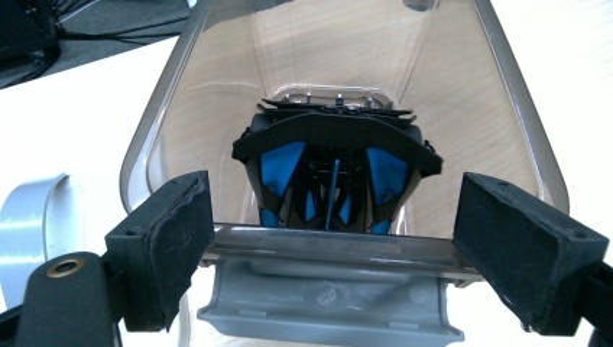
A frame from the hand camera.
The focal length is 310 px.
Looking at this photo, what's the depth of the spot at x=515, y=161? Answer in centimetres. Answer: ~13.4 cm.
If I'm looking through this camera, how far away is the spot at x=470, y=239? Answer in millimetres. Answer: ~86 mm.
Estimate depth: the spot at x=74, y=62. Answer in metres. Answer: ~1.330 m.
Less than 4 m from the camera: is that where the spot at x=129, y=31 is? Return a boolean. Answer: True
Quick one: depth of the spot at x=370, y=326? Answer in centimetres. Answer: ~11.3 cm.
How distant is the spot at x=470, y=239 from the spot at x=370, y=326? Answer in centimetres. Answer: ~5.0 cm.
